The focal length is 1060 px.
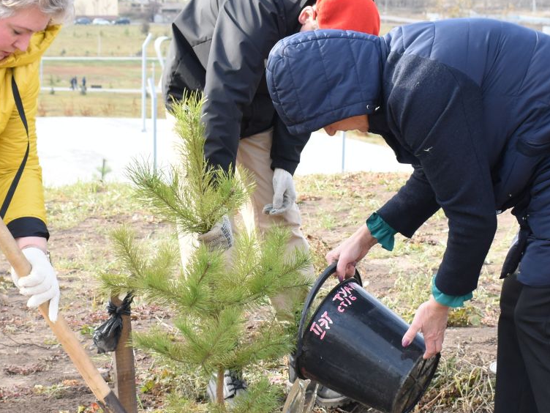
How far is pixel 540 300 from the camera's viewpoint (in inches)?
103

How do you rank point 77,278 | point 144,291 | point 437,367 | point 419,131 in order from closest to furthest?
point 419,131 < point 144,291 < point 437,367 < point 77,278

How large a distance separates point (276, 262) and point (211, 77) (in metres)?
0.70

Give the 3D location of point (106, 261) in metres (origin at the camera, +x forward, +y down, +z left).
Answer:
(3.14, 0.16, 0.50)

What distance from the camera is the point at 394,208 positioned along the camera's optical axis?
9.63ft

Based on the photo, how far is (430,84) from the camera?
2384mm

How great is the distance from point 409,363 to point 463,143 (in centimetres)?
71

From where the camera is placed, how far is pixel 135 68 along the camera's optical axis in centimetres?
6564

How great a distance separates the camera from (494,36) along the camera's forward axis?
2.53 meters

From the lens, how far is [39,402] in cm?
382

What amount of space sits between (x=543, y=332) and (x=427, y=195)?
1.64ft

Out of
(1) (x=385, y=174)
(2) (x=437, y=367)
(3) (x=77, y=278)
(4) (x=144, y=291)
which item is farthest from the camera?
(1) (x=385, y=174)

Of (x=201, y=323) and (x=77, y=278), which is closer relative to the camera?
(x=201, y=323)

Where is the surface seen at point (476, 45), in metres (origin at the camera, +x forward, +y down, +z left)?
(2.49, -0.38, -0.47)

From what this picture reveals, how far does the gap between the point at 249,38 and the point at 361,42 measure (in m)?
0.87

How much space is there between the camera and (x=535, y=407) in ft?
9.72

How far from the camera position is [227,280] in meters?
2.80

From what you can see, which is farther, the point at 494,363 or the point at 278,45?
the point at 494,363

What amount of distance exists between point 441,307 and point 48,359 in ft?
6.94

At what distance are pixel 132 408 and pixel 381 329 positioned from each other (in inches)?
32.8

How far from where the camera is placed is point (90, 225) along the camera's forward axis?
6814 millimetres

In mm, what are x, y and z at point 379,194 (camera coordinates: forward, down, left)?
(7950, -89, -788)

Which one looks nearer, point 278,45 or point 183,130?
point 278,45
